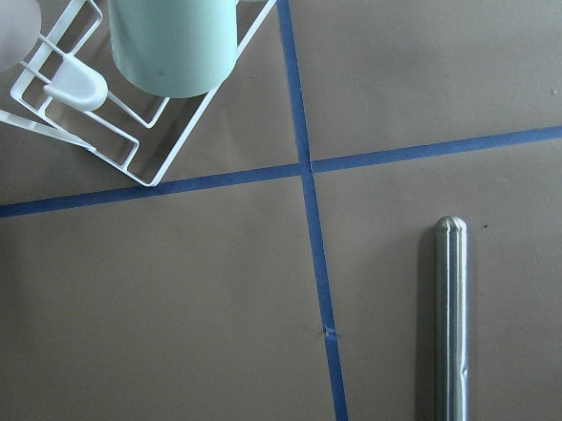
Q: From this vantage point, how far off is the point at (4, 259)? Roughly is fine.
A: around 14 in
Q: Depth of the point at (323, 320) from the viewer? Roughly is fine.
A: around 14 in
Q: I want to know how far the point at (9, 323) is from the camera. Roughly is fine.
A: around 14 in
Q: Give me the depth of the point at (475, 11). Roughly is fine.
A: around 14 in
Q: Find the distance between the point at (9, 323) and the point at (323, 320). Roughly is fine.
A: around 10 in
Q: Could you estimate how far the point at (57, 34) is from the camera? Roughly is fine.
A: around 13 in
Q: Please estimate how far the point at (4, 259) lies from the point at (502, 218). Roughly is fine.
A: around 16 in
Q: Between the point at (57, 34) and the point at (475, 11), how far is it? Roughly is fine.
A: around 13 in
